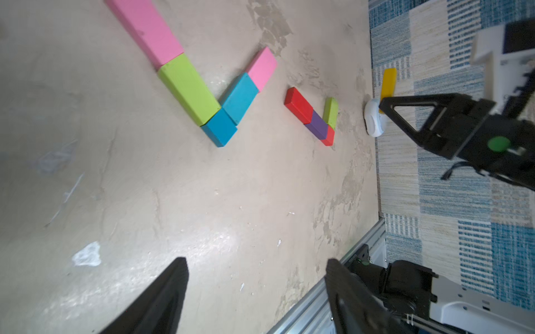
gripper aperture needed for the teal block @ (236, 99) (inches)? 1.2 inches
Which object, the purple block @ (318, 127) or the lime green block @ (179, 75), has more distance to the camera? the purple block
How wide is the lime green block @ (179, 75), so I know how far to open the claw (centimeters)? 3.0 centimeters
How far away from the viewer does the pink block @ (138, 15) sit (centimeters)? 15.1 centimeters
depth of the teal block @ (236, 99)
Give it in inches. 8.7 inches
